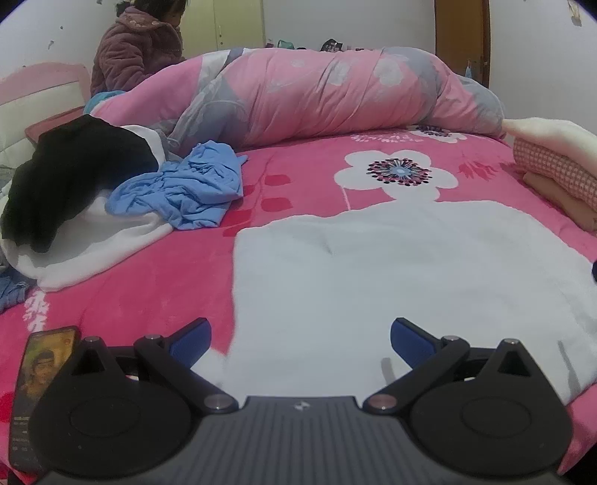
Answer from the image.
(1) is the point at x=118, y=208 more distant from the lens than the flat white fleece garment at x=392, y=269
Solution: Yep.
(2) does the point at x=88, y=343 exceed 40 millimeters in distance from the camera
Solution: Yep.
(3) What's the front-to-back distance from the point at x=323, y=402 to the point at x=451, y=161, relative to the camera in mm?
Solution: 478 millimeters.
(4) Pick the farther one: the point at x=190, y=401 or the point at x=248, y=150.
Solution: The point at x=248, y=150.
(5) Distance of the point at x=272, y=81 from the lens in mm?
Solution: 539 millimeters.
(6) Distance from the flat white fleece garment at x=392, y=269 to the point at x=88, y=343 in mm?
Solution: 234 millimeters.
